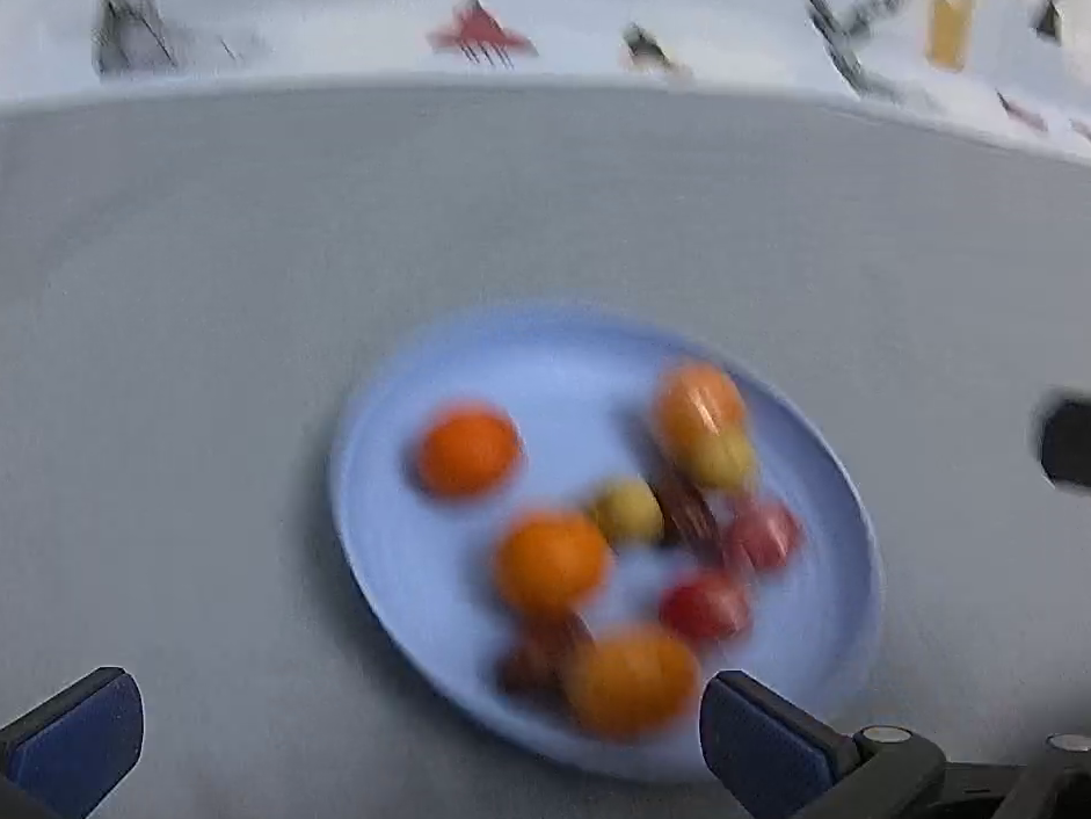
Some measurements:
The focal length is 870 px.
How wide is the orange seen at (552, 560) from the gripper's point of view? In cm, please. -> 3.7 centimeters
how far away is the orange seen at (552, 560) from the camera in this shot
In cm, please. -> 26.1 centimeters
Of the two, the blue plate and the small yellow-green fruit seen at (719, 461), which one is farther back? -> the blue plate
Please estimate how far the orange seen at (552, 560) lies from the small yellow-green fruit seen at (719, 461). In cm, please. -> 8.0 centimeters
